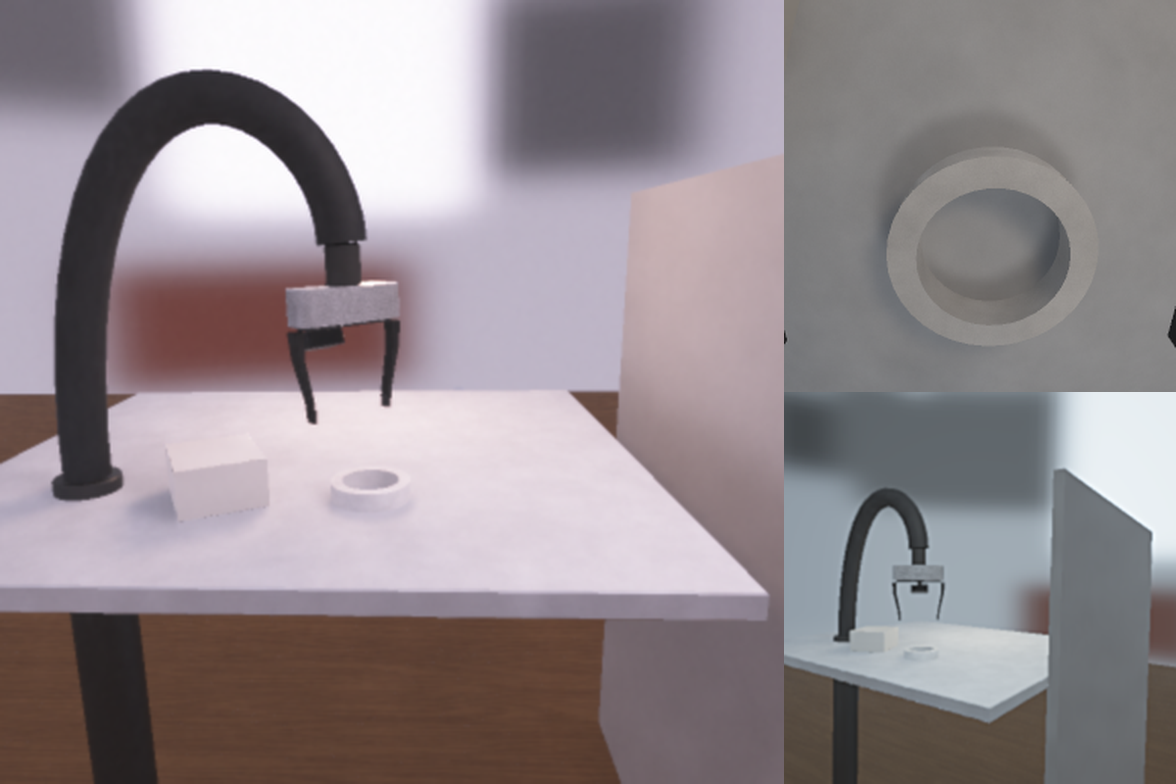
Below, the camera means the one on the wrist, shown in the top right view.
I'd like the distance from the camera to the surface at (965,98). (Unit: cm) The camera is 18.1 centimeters from the surface at (965,98).
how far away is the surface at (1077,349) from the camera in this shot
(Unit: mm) Somewhere near 231 millimeters.
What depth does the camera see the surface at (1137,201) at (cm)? It's roughly 20.1 centimeters from the lens.
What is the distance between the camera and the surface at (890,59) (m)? The camera is 0.174 meters from the surface at (890,59).
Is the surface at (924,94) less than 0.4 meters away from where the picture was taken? yep
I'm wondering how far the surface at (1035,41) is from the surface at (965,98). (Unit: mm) Around 45 millimeters.
